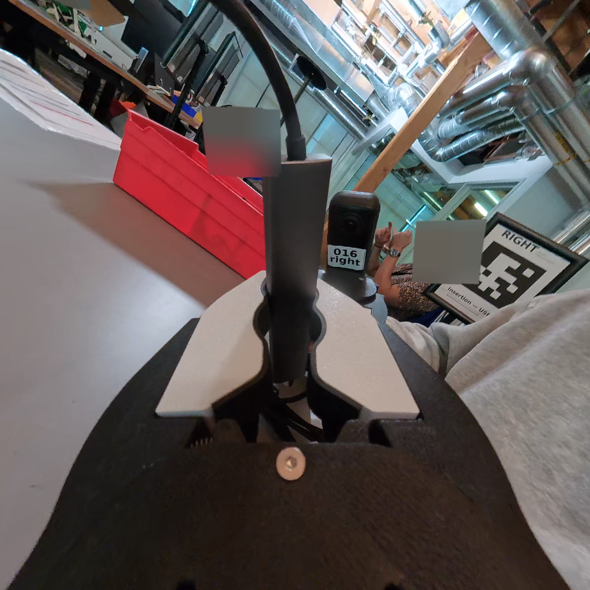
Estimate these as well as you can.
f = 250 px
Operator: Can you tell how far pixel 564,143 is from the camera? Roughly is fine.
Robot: Roughly 2.07 metres from the viewpoint.
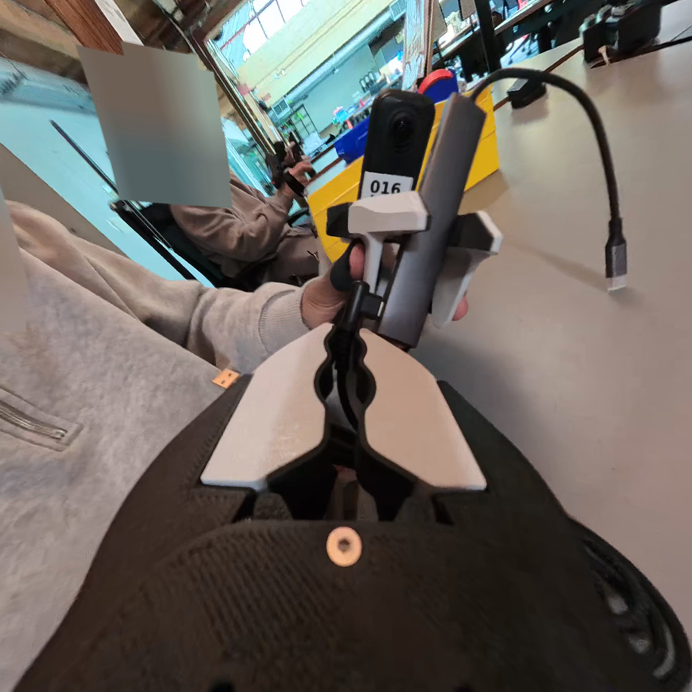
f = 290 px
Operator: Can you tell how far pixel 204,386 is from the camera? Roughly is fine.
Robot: Roughly 0.28 metres from the viewpoint.
